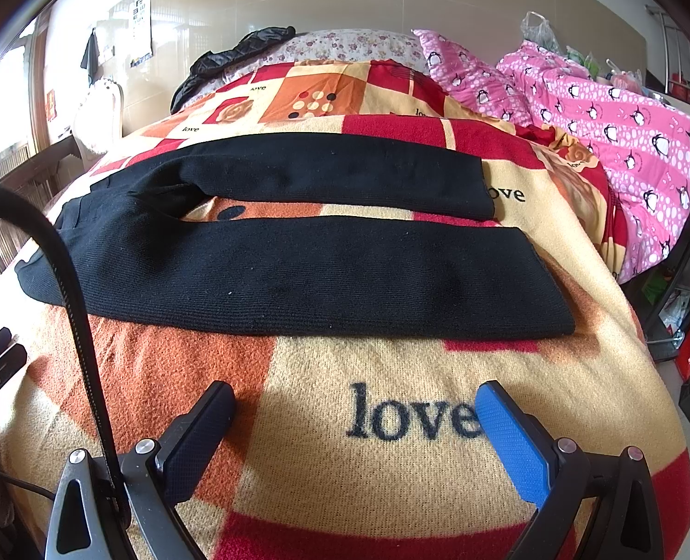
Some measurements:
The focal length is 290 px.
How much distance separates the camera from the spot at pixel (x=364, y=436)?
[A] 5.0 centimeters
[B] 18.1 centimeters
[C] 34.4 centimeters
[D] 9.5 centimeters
D
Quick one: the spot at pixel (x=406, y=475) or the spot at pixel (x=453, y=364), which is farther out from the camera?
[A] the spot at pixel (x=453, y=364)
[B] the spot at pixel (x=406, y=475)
A
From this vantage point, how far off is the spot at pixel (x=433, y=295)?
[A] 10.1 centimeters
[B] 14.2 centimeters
B
